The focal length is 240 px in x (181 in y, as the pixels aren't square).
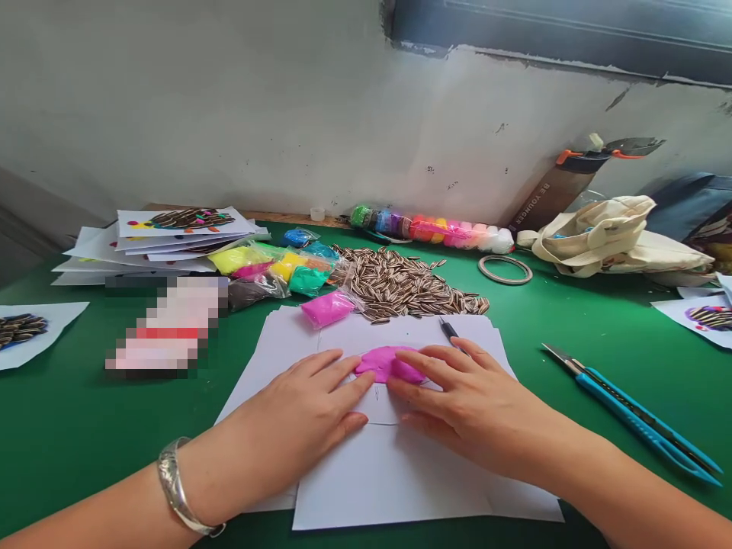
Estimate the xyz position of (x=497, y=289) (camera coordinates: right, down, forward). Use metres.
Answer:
(0.218, 0.032, 0.386)

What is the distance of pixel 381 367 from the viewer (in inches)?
10.31

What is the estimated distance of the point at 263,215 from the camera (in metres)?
0.50

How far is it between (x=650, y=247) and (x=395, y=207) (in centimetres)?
44.2

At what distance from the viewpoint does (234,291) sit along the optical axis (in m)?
0.30

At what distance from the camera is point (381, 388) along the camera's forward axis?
0.25m

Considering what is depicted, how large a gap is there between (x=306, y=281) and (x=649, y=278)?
663mm

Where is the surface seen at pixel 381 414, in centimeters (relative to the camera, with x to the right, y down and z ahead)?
(1.5, 18.0, 22.8)

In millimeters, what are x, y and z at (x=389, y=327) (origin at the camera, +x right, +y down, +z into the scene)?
(31, 92, 308)

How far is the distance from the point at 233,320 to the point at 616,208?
0.62 metres

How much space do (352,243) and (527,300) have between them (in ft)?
1.06

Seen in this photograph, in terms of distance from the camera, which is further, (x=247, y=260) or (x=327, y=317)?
(x=247, y=260)

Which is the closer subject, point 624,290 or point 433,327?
point 433,327

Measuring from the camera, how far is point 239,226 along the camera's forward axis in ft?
1.21

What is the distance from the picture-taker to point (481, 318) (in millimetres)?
330

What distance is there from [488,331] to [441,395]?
15.9 cm

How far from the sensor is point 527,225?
49.8cm

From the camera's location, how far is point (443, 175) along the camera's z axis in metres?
0.46

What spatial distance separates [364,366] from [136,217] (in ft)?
1.32

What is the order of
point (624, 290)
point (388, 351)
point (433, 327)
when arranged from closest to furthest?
1. point (388, 351)
2. point (433, 327)
3. point (624, 290)

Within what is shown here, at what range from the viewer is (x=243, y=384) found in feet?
0.78

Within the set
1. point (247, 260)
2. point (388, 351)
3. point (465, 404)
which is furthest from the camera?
point (247, 260)
